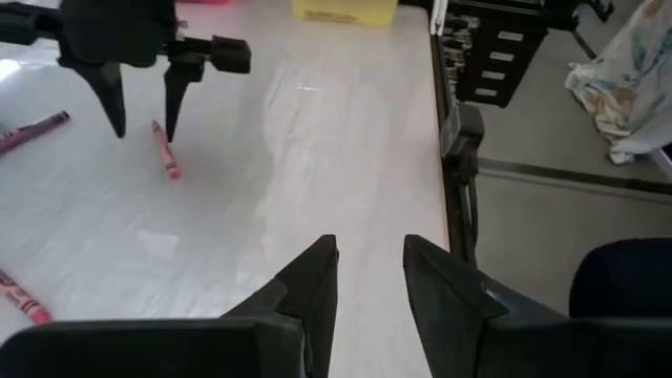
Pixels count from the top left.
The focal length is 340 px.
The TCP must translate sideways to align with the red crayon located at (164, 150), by 18 cm to the left.
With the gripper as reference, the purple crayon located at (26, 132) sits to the left.
